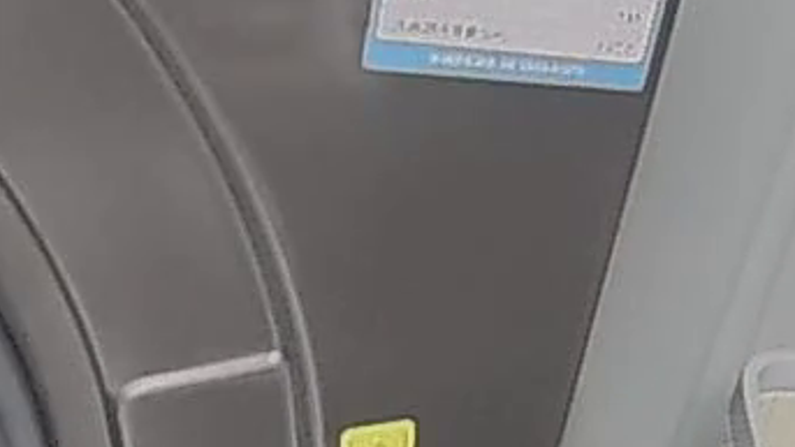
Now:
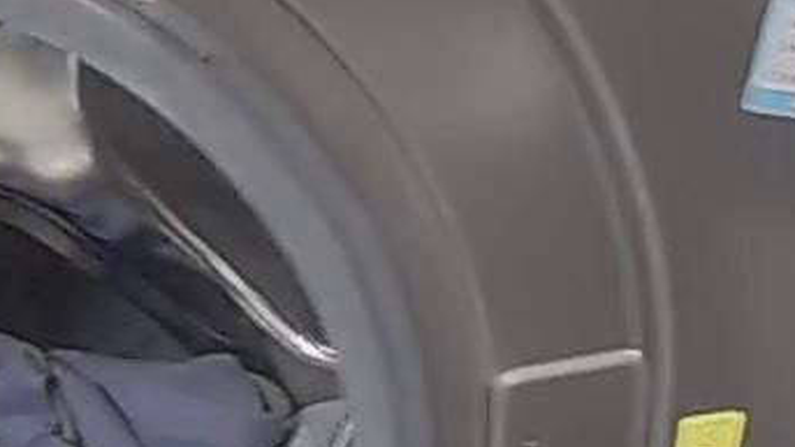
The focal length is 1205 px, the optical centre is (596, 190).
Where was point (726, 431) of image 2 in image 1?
[395, 443]
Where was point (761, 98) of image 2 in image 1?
[386, 53]
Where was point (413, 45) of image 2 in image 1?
out of view
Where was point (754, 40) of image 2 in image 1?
out of view
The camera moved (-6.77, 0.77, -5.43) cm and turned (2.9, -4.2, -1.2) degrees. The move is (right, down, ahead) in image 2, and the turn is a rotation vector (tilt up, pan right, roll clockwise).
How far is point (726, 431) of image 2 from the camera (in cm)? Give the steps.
Match in image 1: (395, 443)
Lens distortion: small
With the camera's turn undone = (395, 443) rotated by (-2.9, 4.2, 1.2) degrees = (477, 501)
Shift in x = 477 - 726 = -249 px
Pixels from centre = 477 - 596 = -119 px
Depth = (focal length · move right - pixels from centre · move ahead) / shift = (1205 · (-6.77) - (-119) · (-5.43)) / (-249) = (-8157.85 - 646.17) / (-249) = -8804.02 / (-249) = 35.4 cm
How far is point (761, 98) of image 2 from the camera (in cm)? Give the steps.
Match in image 1: (386, 53)
Lens distortion: small
With the camera's turn undone = (386, 53) rotated by (-2.9, 4.2, 1.2) degrees = (479, 112)
Shift in x = 479 - 761 = -282 px
Pixels from centre = 479 - 596 = -117 px
Depth = (focal length · move right - pixels from centre · move ahead) / shift = (1205 · (-6.77) - (-117) · (-5.43)) / (-282) = (-8157.85 - 635.31) / (-282) = -8793.16 / (-282) = 31.2 cm
